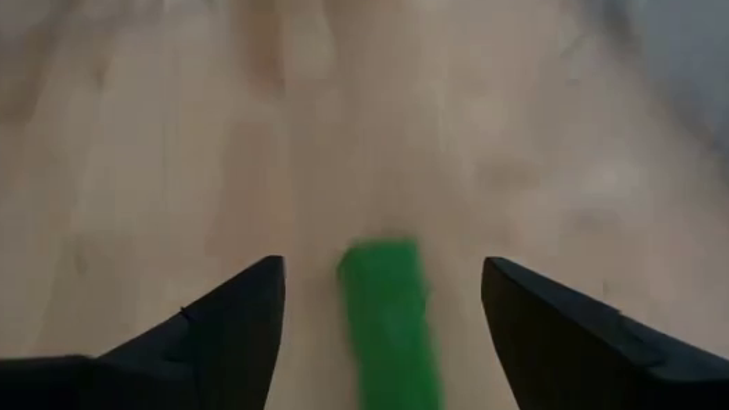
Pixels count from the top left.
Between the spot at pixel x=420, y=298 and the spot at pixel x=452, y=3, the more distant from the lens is the spot at pixel x=452, y=3.
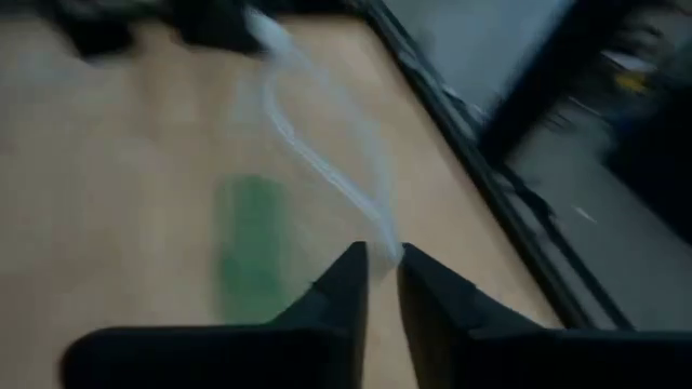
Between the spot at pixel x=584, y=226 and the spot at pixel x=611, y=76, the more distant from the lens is the spot at pixel x=611, y=76.
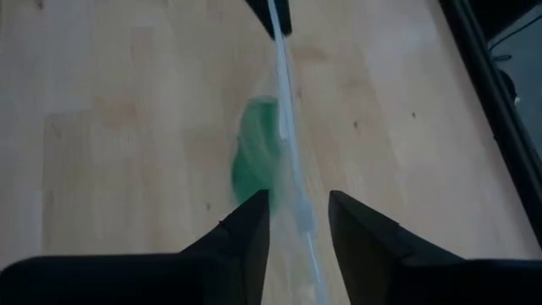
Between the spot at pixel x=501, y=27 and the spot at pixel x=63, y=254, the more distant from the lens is the spot at pixel x=501, y=27.
